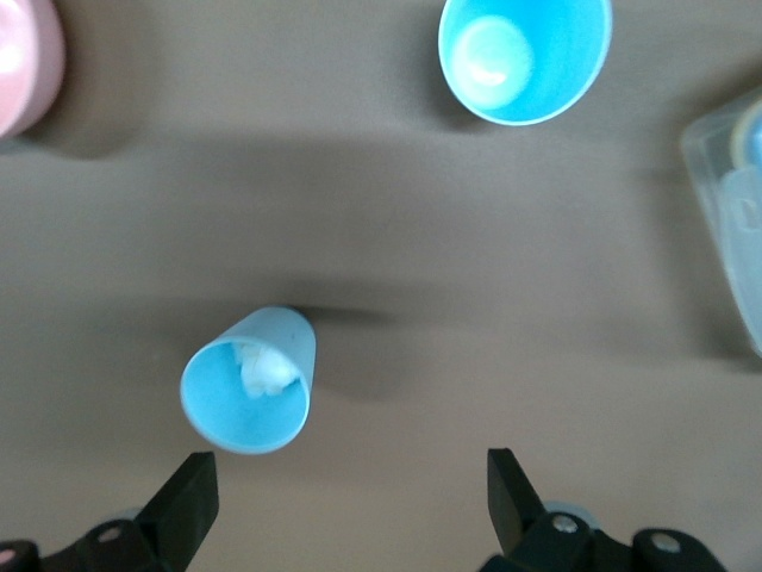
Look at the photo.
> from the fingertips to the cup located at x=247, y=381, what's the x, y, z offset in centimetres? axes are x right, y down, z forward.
-8.7, 0.8, 16.5
